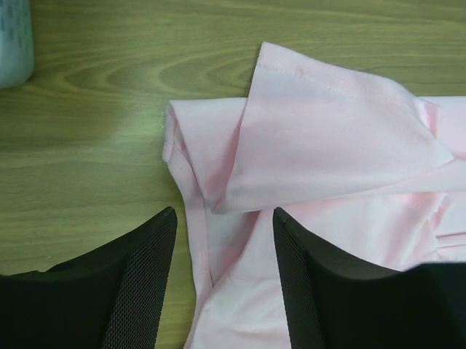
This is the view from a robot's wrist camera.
Someone wants to drag the light pink fabric t-shirt at (329,143) to the white basket at (17,46). Do they drag it right or left in the picture?
Left
In camera depth, does carrying the light pink fabric t-shirt at (329,143) to the white basket at (17,46) take it farther from the lens or closer to the lens?
Closer
vertically in the picture, does the white basket at (17,46) go down or up to reach the light pink fabric t-shirt at (329,143)?
Down
